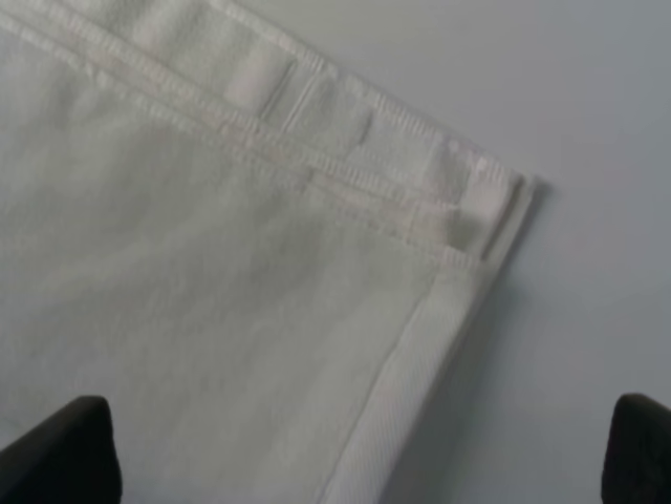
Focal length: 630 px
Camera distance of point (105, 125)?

27.3 cm

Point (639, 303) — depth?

26.5 cm

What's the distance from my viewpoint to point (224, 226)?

26.8 cm

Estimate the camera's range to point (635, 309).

26.5 cm

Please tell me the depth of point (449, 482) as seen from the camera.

25.5 cm

